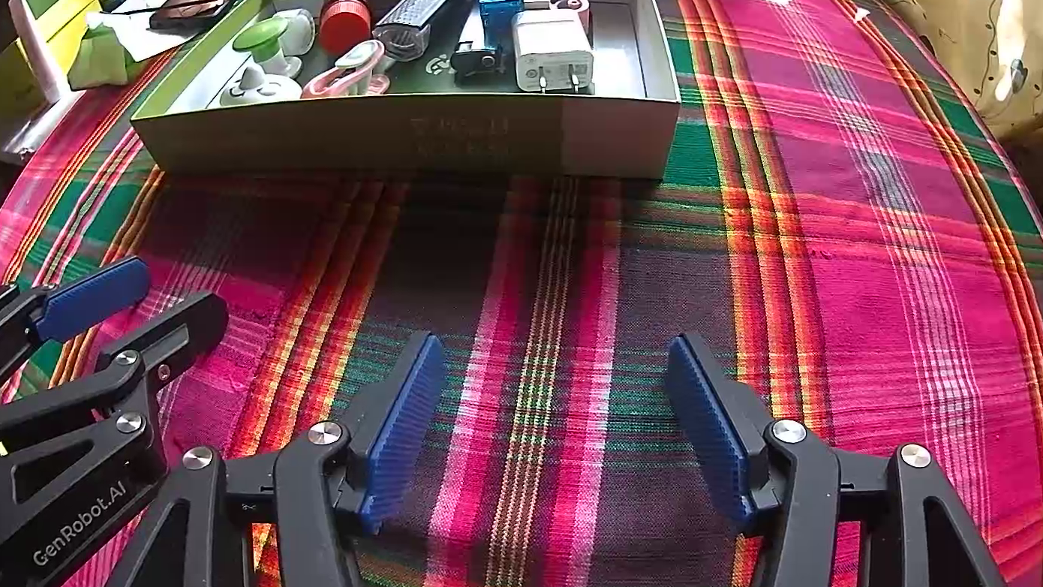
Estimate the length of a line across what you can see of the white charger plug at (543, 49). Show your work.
True size ~ 3.3 cm
Edge pixels: (513, 49), (591, 49)
Size in the image = 591 - 513 = 78 px
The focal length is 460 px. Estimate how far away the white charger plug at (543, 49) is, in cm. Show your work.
Distance from the camera = focal length * true size / size in the image = 460 * 3.3 / 78 = 19.5 cm
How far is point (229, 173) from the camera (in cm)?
17.2
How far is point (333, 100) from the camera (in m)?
0.141
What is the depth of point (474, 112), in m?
0.145
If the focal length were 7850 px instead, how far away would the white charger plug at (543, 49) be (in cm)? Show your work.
Distance from the camera = focal length * true size / size in the image = 7850 * 3.3 / 78 = 332.1 cm
